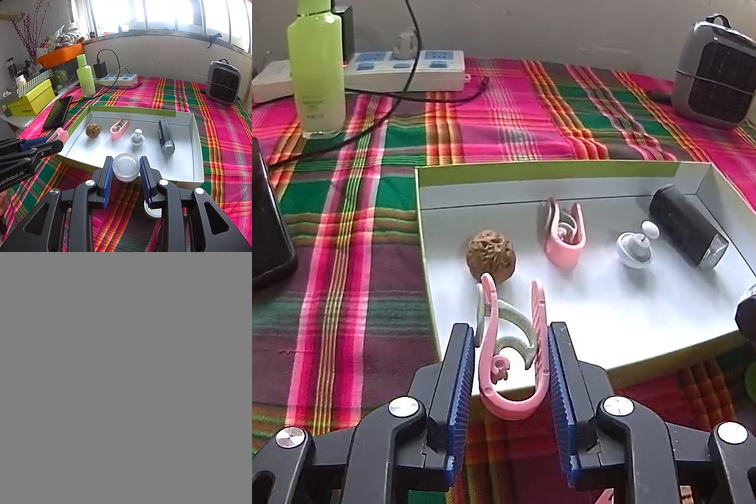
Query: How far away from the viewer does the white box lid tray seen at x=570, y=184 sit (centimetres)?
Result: 26
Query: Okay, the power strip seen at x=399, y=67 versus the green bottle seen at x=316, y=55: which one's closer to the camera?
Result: green bottle
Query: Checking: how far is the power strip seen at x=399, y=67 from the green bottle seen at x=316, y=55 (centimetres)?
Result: 13
